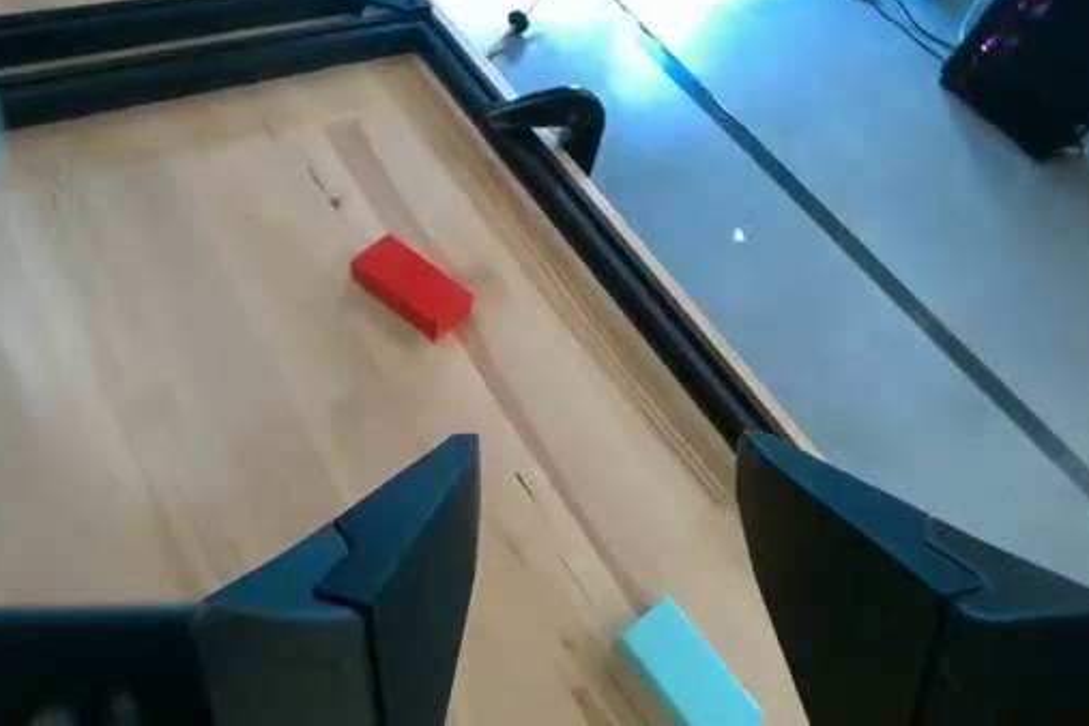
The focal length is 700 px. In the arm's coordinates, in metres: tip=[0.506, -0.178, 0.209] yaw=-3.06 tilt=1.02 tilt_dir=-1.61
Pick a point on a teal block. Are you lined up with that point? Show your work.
Teal block: pixel (677, 662)
Going straight down, the gripper lands at: (476, 708)
Error right in the picture ≈ 0.083 m
Error up in the picture ≈ 0.018 m
Picture right, in the arm's axes = (cos(yaw), sin(yaw)) = (cos(-3.06), sin(-3.06)) = (-0.997, -0.082)
Picture up, in the arm's axes = (-sin(yaw), cos(yaw)) = (0.082, -0.997)
Move = error right × picture right + error up × picture up = 0.083 × (-0.997, -0.082) + 0.018 × (0.082, -0.997) = (-0.081, -0.025) m
New position = tip + move = (0.506, -0.178) + (-0.081, -0.025) = (0.425, -0.203) m
Distance to move = √((-0.081)² + (-0.025)²) = 0.085 m
Lined up (within 0.02 m)? 0.085 ≥ 0.02, so no
